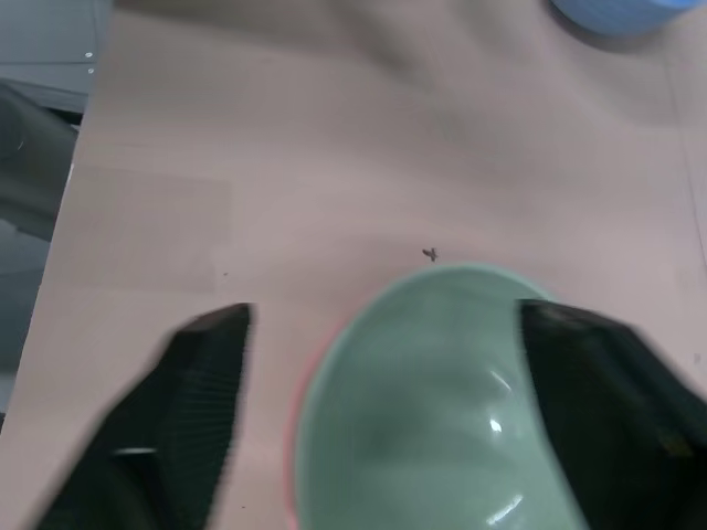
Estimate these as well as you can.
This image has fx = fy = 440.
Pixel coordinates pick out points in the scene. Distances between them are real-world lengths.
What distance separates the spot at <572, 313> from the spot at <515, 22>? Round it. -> 11 in
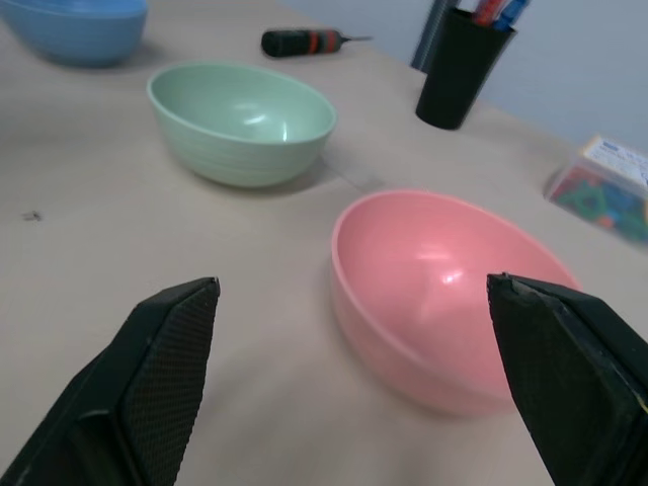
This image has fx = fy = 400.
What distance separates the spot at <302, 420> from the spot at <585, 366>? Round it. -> 5 in
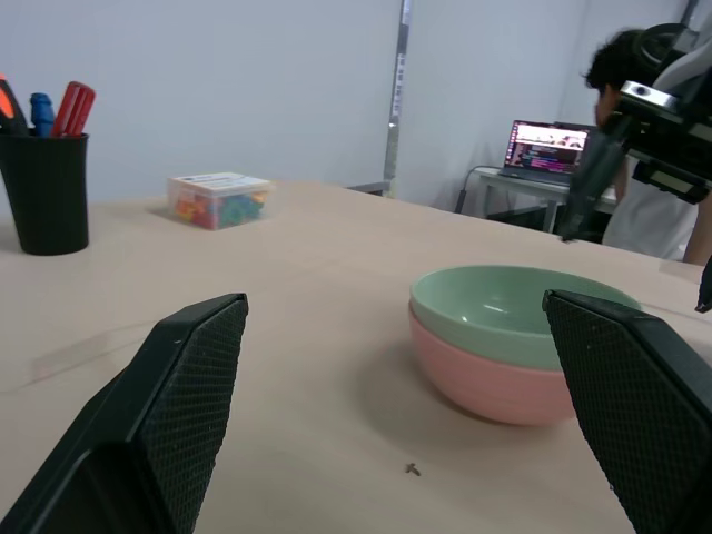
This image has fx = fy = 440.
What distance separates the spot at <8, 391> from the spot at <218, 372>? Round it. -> 10 in
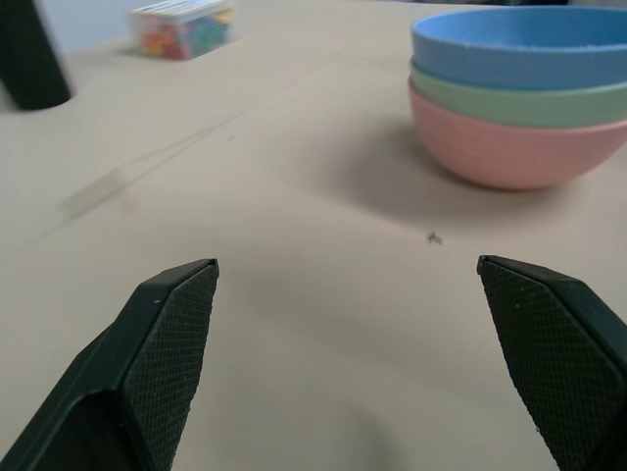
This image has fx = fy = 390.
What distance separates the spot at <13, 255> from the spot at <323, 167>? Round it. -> 8 in
